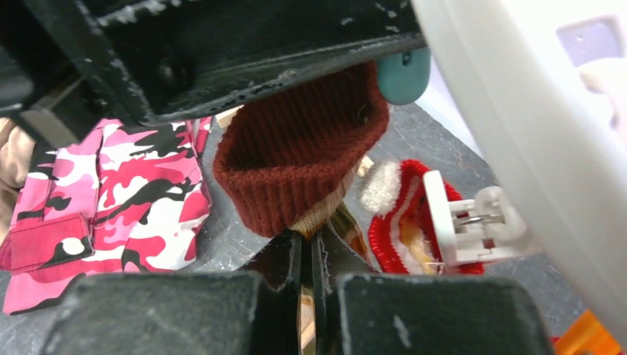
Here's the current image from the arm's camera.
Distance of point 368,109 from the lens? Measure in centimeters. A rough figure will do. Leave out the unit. 10
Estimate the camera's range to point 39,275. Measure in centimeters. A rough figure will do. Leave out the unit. 40
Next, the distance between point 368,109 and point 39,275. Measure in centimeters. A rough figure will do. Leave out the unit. 49
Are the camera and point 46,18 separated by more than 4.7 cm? yes
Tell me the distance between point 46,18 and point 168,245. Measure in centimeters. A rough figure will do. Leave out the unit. 39
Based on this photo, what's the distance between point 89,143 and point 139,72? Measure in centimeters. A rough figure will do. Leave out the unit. 52
